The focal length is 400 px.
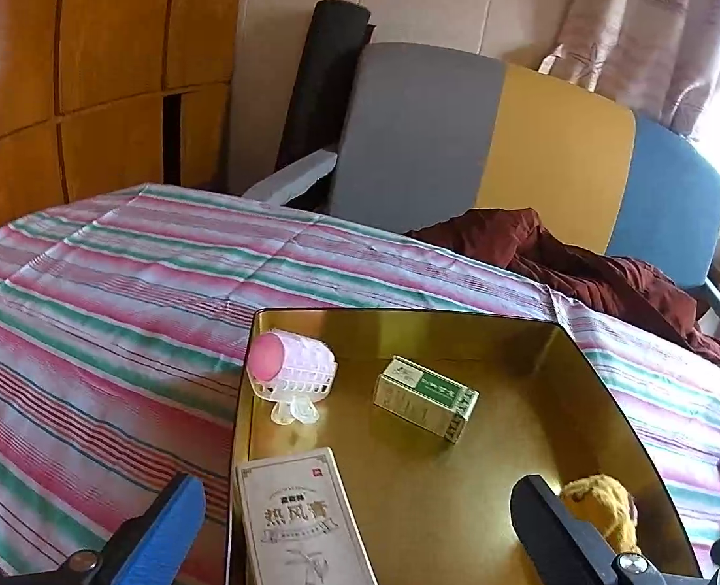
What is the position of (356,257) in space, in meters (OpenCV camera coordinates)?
(-0.004, -0.045, 0.510)

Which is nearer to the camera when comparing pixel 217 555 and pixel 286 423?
pixel 217 555

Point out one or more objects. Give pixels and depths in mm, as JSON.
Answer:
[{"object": "maroon garment", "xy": [588, 271], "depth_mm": 621}, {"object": "small green box", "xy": [425, 399], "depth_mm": 277}, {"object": "yellow sock", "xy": [607, 503], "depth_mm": 174}, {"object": "tall beige box", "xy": [310, 549], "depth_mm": 149}, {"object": "pink hair roller", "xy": [291, 369], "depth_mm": 248}, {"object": "gold tray", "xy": [496, 356], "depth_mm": 361}]

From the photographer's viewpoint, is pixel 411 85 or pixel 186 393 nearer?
pixel 186 393

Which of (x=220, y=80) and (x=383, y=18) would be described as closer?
(x=383, y=18)

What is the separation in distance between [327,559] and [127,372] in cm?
24.3

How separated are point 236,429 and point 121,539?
141mm

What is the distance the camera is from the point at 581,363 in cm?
30.8

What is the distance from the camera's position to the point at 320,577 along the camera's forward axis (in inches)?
5.41

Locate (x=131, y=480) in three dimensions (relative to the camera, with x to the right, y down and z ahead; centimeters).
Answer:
(-15.3, 11.8, 21.3)

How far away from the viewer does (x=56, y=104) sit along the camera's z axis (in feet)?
1.970

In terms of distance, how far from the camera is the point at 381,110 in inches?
38.96

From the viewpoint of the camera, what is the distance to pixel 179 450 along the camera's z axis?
0.795 ft

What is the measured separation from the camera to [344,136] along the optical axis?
3.379ft

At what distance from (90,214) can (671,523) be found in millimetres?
825

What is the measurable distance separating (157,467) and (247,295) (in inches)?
8.46

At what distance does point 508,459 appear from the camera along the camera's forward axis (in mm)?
271

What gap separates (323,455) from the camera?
0.194 metres
